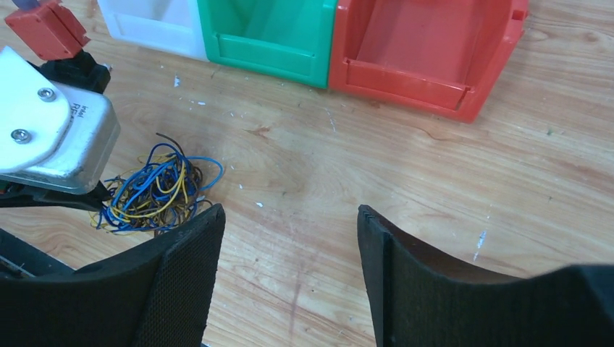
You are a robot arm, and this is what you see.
in this photo, which way does the red bin at pixel [423, 50] have to slide to end up at the green bin at pixel [287, 32]: right or left?
Left.
Is the end effector positioned to the left of the white bin at pixel [156, 24]? Answer yes or no.
No.
